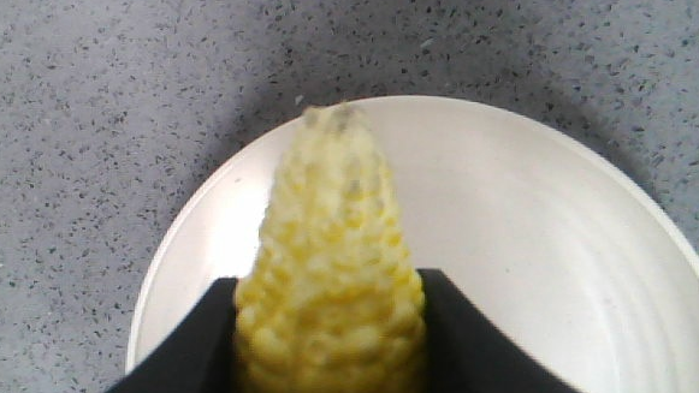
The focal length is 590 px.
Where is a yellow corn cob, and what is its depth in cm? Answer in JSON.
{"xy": [331, 353], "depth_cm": 8.9}
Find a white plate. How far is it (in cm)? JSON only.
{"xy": [550, 239], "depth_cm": 19.7}
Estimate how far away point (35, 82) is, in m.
0.272
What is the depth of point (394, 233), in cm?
9.6
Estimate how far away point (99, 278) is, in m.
0.259
